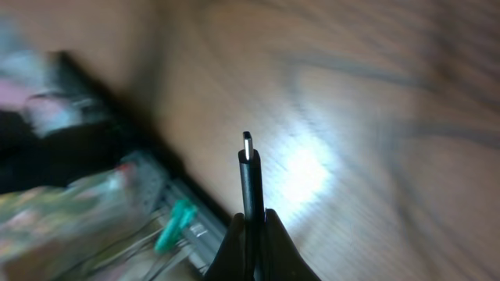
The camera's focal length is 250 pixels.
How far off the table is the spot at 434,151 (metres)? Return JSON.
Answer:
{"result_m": 0.000}
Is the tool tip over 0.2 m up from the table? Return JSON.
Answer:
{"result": false}
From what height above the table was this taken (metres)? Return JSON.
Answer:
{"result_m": 0.201}
